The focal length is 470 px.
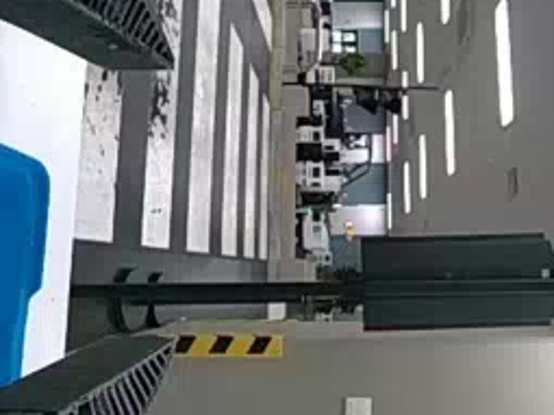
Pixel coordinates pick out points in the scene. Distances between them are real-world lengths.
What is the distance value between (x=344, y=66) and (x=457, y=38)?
2104 mm

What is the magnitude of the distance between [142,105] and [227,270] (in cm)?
215.5

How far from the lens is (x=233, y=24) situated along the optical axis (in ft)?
15.221

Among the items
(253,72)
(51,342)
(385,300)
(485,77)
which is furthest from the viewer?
(253,72)

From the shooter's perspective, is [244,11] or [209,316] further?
[244,11]

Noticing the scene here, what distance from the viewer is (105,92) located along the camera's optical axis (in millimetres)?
2298

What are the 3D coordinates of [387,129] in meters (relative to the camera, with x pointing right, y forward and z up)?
(1.966, 8.144, 1.386)

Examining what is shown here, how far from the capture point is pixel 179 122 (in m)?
3.253

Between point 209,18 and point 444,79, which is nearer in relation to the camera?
point 209,18

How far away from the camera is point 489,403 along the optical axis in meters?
2.151

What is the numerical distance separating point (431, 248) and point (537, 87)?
276.1 centimetres

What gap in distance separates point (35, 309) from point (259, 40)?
19.330ft

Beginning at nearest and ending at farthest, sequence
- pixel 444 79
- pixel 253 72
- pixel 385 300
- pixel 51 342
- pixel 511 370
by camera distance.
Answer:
pixel 51 342 < pixel 385 300 < pixel 511 370 < pixel 253 72 < pixel 444 79

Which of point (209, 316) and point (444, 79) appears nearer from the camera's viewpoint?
point (209, 316)

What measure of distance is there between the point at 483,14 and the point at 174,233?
13.904ft

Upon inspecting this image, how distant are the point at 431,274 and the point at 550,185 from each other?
7.844 ft

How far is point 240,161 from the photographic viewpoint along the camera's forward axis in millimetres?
4993

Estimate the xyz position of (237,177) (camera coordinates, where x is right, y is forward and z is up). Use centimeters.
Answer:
(-37.9, 492.7, 31.3)

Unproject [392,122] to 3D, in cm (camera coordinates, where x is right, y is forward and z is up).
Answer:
(203.4, 809.9, 149.6)

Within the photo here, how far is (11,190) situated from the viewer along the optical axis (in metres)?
0.461

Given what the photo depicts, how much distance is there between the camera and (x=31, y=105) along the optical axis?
0.573 m

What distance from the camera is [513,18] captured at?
4.122 m

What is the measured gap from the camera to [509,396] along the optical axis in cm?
213.9
